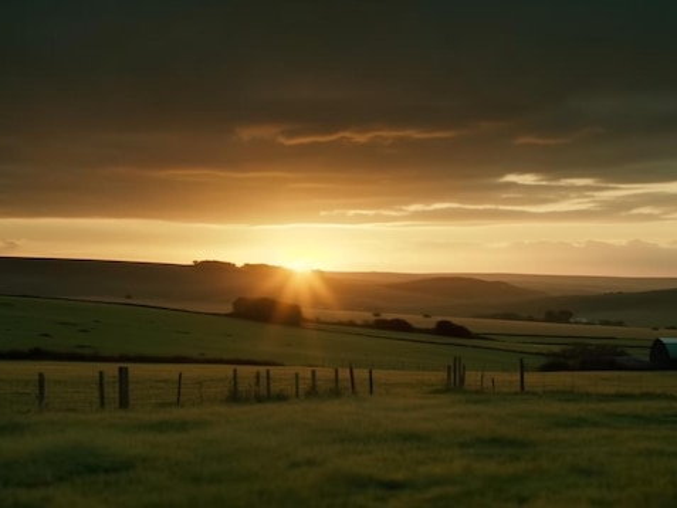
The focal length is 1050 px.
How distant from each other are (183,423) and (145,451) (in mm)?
5576

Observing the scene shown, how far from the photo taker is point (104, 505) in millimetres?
16642

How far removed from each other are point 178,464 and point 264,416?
867 centimetres

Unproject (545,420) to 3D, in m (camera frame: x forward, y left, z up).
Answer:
(29.16, -5.78, -4.65)

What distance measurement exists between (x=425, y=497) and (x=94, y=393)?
26.9 meters

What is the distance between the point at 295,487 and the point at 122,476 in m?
3.37

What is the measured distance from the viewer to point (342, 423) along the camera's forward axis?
27.4 meters

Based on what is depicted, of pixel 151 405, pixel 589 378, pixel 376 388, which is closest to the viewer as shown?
pixel 151 405

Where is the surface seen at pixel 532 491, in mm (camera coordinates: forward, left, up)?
(18017, -3348, -4096)

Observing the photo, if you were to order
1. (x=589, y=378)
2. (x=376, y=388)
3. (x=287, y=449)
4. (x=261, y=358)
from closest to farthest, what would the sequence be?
1. (x=287, y=449)
2. (x=376, y=388)
3. (x=589, y=378)
4. (x=261, y=358)

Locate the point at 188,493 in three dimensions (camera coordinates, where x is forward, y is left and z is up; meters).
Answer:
(17.65, 2.51, -3.99)

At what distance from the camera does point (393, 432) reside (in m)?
25.9

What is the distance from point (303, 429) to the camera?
2613 cm

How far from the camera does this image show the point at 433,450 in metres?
22.8

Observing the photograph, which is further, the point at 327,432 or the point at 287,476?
the point at 327,432

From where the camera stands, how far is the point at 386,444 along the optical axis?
77.7ft

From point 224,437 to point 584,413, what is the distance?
40.5ft

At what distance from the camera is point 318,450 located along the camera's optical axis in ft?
73.4

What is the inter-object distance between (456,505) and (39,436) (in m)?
11.2

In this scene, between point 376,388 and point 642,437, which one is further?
point 376,388

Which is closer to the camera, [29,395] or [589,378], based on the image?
[29,395]

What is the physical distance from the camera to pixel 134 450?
21.9m

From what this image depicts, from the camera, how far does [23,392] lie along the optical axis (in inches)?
1669
